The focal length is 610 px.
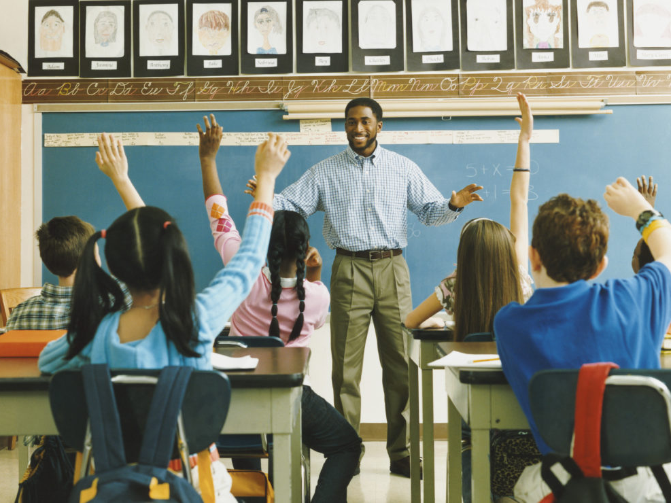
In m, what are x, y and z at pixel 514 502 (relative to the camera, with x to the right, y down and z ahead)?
(0.43, 0.60, 1.45)

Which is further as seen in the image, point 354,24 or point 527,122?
point 354,24

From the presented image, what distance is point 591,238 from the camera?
1.27m

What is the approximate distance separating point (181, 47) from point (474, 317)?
2662 millimetres

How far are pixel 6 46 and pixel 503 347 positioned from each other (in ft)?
12.4

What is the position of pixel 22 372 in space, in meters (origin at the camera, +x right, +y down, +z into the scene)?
(-0.73, 0.28, 1.42)

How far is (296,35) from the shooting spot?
3.65 m

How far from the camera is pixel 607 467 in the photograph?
1.18m

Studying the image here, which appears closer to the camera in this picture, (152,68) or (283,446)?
(283,446)

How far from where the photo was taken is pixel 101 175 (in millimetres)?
3736

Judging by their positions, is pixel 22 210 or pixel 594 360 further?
pixel 22 210

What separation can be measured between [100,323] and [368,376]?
8.71 feet

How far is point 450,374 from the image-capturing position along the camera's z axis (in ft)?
5.14

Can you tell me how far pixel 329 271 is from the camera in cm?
369

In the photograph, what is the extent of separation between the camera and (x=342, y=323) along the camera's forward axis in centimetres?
306

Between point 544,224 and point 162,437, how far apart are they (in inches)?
34.5

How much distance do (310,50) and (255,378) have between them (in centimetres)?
278

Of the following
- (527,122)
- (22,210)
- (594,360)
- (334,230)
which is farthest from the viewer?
(22,210)

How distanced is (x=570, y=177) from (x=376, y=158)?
128 cm

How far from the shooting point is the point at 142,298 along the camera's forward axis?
1.28 m

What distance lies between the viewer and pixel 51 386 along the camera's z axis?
43.5 inches

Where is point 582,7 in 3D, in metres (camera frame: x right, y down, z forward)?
(1.48, -1.46, 3.64)

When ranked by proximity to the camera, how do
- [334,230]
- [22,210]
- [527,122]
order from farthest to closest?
[22,210] > [334,230] > [527,122]
